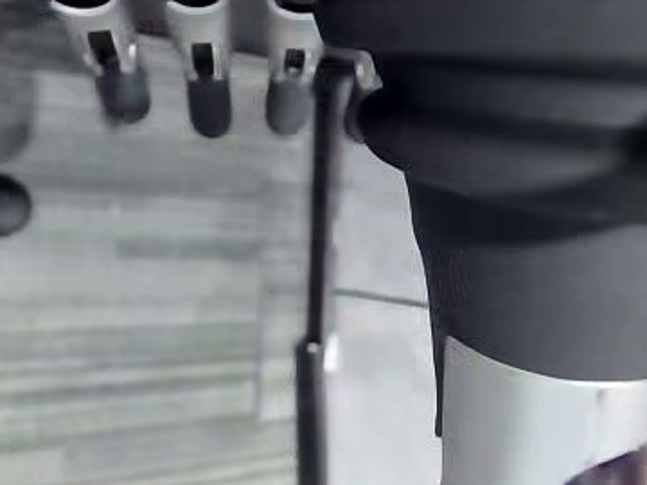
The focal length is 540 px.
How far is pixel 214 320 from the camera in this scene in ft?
2.17

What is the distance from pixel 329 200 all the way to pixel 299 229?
56mm

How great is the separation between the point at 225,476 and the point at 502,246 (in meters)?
0.68

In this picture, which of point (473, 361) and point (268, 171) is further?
point (268, 171)

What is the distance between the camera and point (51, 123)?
0.56 meters

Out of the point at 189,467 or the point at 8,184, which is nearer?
the point at 8,184

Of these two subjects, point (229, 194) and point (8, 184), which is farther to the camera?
point (229, 194)

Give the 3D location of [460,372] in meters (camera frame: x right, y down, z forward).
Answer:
(0.022, 0.021, 0.092)

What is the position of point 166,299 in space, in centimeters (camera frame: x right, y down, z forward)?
(-18.6, 6.6, 62.9)

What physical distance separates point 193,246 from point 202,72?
489 millimetres

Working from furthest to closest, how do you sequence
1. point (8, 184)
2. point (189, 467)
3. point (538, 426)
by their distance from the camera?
point (189, 467), point (8, 184), point (538, 426)

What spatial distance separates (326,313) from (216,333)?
0.14 m

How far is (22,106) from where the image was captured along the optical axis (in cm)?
54.5

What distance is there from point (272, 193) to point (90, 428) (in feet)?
1.16

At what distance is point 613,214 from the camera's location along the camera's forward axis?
0.205ft

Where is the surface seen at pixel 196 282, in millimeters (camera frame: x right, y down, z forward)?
(-153, 48, 649)

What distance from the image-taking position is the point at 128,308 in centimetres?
60.7

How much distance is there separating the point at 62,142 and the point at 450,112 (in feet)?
1.94

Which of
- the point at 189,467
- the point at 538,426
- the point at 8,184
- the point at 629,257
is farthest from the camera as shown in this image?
the point at 189,467

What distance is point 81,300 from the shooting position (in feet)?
1.90

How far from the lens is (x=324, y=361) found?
708 millimetres

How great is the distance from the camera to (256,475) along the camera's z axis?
2.276ft

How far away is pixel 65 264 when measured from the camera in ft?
1.87
